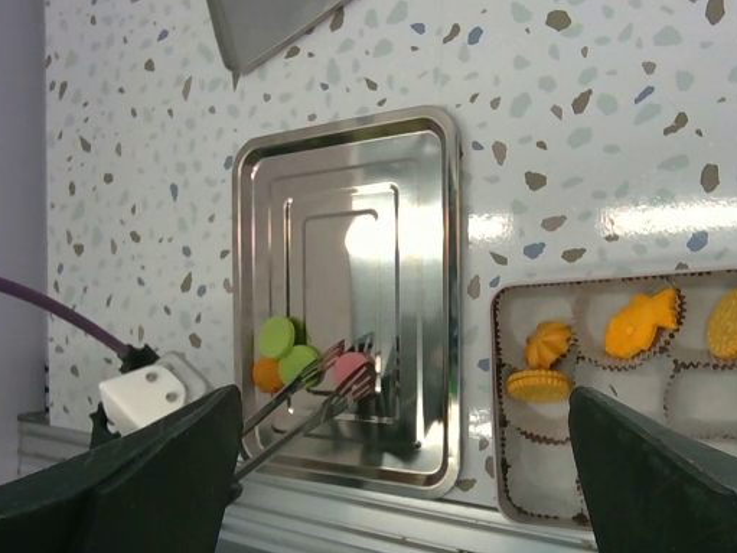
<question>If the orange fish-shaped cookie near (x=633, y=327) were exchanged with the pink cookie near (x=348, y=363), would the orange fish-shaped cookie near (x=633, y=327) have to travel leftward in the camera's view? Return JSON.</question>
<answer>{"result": "yes"}</answer>
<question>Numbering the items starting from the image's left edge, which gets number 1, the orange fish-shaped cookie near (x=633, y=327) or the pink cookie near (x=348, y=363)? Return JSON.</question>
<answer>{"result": "the pink cookie"}</answer>
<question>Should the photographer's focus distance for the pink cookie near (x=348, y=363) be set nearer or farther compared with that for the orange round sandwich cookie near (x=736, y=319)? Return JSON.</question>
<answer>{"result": "farther"}</answer>
